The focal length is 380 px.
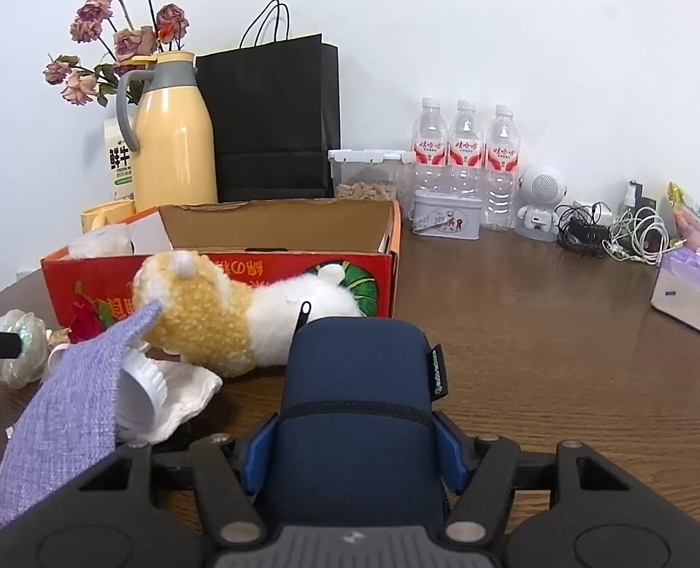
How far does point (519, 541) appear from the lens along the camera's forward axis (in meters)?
0.05

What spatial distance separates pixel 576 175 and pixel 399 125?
345mm

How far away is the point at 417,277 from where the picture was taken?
0.42 meters

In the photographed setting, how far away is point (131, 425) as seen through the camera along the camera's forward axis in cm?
15.1

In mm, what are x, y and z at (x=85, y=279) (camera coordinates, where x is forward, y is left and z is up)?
(275, 229, 11)

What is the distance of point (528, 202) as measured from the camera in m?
0.62

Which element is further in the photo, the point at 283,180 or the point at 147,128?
the point at 283,180

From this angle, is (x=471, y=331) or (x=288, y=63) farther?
(x=288, y=63)

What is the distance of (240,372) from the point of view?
0.727 feet

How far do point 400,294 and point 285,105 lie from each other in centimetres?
39.8

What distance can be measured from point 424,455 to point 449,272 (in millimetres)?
347

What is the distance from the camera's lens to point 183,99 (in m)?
0.49

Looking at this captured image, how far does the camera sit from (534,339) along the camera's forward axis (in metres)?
0.29

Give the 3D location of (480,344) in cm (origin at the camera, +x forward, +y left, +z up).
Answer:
(28.5, -10.2, -4.6)

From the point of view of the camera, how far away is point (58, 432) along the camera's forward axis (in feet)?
0.38

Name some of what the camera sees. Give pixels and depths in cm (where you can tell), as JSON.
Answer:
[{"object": "plush toy", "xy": [231, 312], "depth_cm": 20.1}, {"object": "tin", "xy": [447, 218], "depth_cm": 56.9}, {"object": "tissue pack", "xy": [692, 291]}, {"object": "navy zip case", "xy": [359, 385], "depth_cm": 12.3}]

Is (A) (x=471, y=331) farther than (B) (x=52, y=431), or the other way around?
(A) (x=471, y=331)

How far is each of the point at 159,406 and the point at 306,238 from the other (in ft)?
1.14
